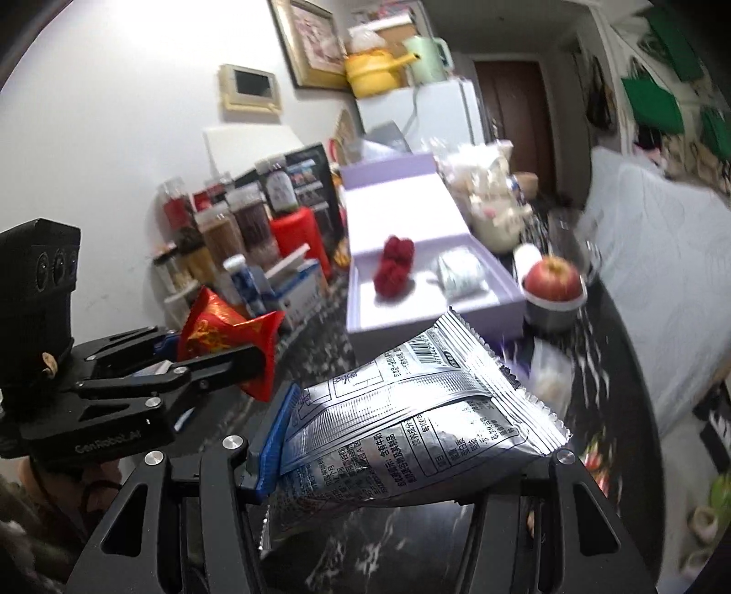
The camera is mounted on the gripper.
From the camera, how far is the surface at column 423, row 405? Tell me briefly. Roughly 6.9 centimetres.
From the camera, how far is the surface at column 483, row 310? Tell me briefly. Roughly 30.3 centimetres.
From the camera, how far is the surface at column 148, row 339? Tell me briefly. Roughly 14.3 centimetres.
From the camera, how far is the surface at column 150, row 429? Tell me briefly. Roughly 7.8 centimetres.
